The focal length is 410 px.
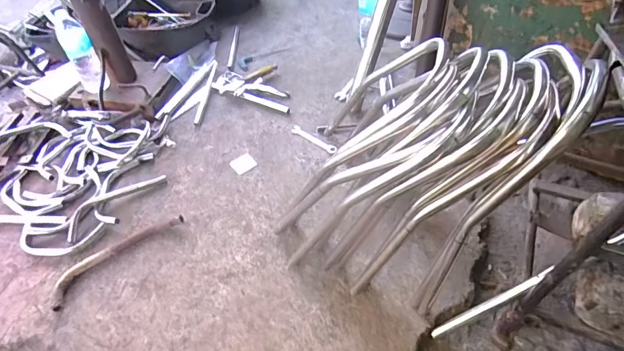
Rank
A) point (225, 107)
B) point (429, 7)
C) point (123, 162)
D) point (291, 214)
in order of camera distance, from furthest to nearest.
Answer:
point (225, 107) > point (123, 162) > point (429, 7) > point (291, 214)

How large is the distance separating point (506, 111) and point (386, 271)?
1.477 feet

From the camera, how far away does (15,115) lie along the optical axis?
1.37 metres

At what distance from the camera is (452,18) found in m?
1.09

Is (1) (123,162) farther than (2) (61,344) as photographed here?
Yes

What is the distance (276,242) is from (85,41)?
903 mm

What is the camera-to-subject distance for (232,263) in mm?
932

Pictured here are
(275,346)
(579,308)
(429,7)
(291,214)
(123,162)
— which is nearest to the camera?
(579,308)

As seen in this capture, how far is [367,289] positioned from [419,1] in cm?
90.5

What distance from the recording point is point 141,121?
4.325 feet

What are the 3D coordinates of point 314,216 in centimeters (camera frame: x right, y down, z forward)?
(0.6, 10.0, 99.7)

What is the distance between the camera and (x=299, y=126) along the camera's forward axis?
122.6cm

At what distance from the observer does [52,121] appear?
4.189 ft

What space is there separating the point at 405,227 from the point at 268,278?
356 millimetres

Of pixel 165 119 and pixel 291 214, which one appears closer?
pixel 291 214

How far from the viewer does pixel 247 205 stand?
1054 mm

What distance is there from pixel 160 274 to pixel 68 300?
20.3 centimetres

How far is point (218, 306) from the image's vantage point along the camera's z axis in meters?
0.86

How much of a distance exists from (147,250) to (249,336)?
1.143 ft

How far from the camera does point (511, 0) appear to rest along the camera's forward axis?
0.95 metres

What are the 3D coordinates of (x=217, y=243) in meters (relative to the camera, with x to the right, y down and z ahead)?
(-0.226, 0.162, 0.973)

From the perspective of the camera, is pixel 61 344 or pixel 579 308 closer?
pixel 579 308

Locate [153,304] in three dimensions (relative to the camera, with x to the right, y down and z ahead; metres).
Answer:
(-0.341, 0.277, 0.875)
